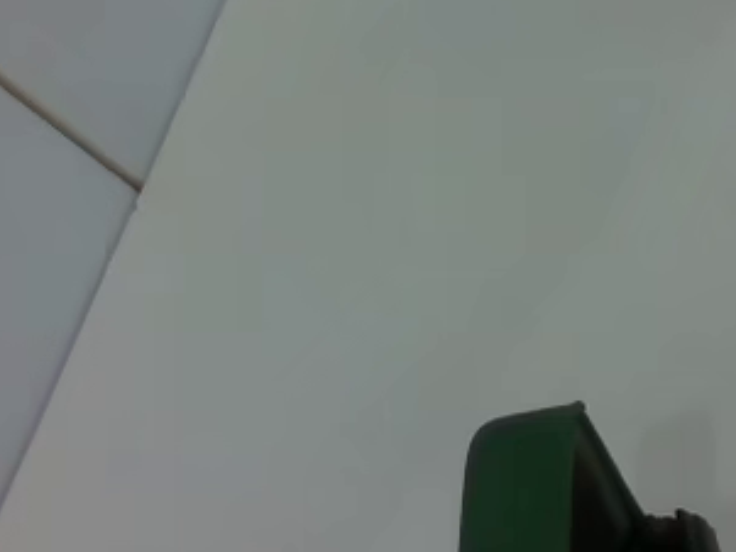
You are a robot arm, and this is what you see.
Input: Please report the distance between the lens and the spot at pixel (570, 37). I need it in centimetres. Round it. Tell me briefly.
Output: Maybe 37 centimeters.
Input: depth from camera for the spot at pixel (448, 387)
I need it in centimetres. Round it. Answer in a sentence.
Output: The depth is 32 centimeters.
Input: In this image, which is closer: the spot at pixel (724, 538) or the spot at pixel (436, 370)? Answer in a sentence.
Output: The spot at pixel (724, 538) sits closer.
